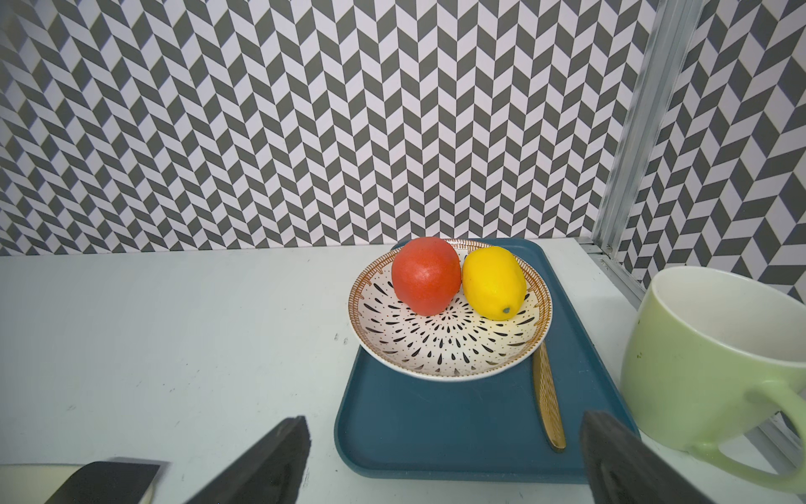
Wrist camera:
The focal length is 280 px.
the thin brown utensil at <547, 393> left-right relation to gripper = right
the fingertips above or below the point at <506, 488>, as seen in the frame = above
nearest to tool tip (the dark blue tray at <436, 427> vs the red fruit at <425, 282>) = the dark blue tray
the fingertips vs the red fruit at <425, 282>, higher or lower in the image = lower
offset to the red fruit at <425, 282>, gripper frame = right: 0.5 in, then down: 1.9 in, then forward: 6.3 in
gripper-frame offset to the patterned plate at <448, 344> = right: 1.3 in, then down: 3.6 in, then forward: 5.1 in
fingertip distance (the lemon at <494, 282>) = 6.8 in
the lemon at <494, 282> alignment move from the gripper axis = right: 2.8 in, then down: 1.7 in
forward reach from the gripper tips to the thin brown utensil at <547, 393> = 3.6 in
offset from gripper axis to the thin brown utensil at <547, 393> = right: 4.1 in, then down: 4.0 in
